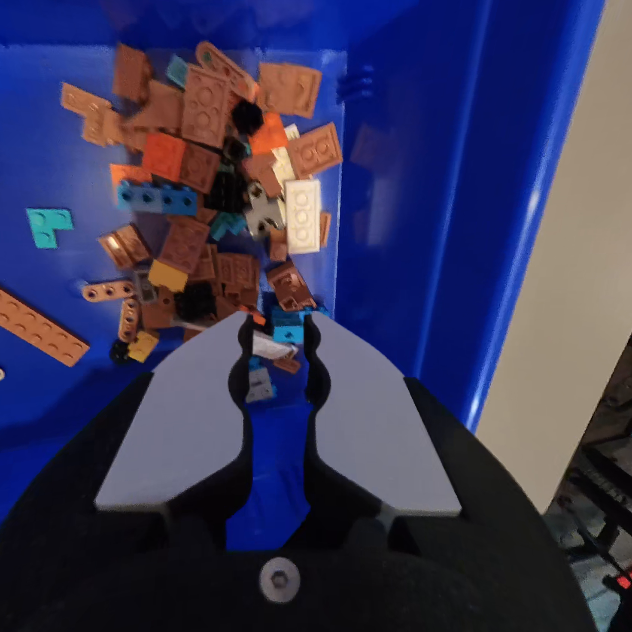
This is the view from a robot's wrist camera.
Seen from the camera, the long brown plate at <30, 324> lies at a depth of 15.1 centimetres.
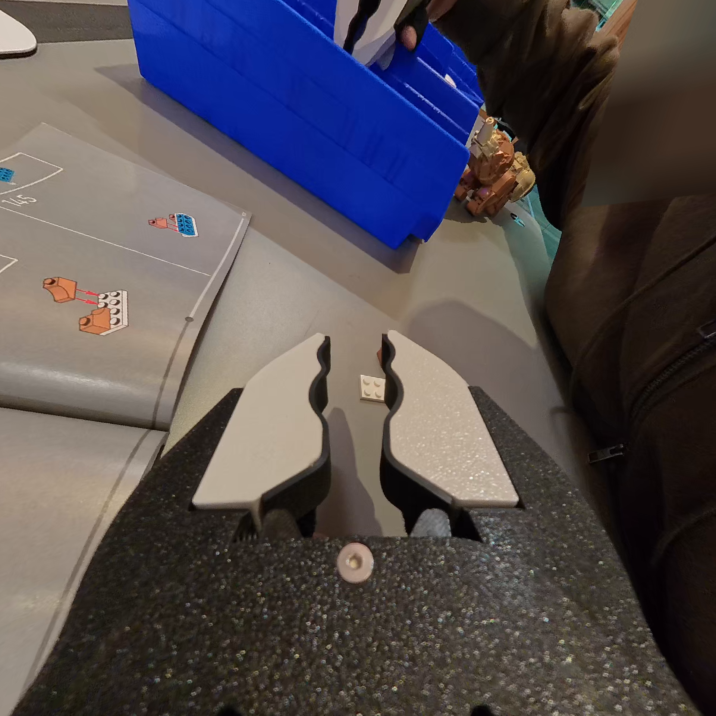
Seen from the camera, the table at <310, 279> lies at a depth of 22.6 centimetres.
